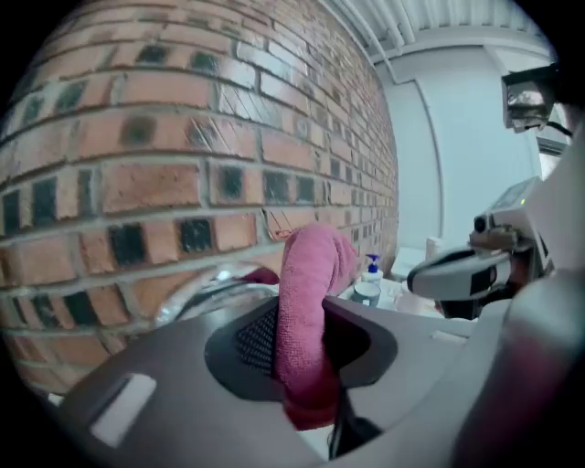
Q1. Depth to the chrome faucet at pixel (x=209, y=285), please. Answer in a sentence.
A1. It's roughly 80 mm from the lens.

Q2. Please tell me whether point (x=260, y=260) or point (x=186, y=249) is farther from the camera. Answer in a sentence.
A2. My answer is point (x=260, y=260).

Q3. As seen in the photo, which lies farther from the camera: point (x=363, y=259) or point (x=361, y=144)? Answer in a sentence.
A3. That's point (x=363, y=259).

Q4. Point (x=322, y=252): less than 230 mm from camera? Yes or no?
A4. Yes

